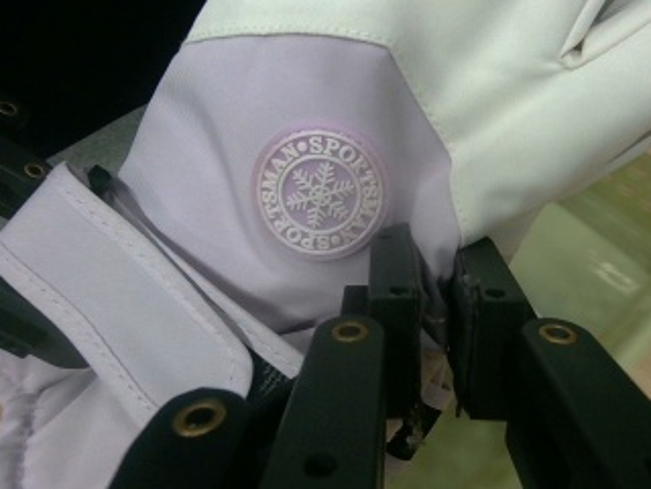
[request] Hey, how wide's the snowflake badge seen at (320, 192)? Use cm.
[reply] 2.7 cm
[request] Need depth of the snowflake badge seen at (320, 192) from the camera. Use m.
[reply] 0.092 m
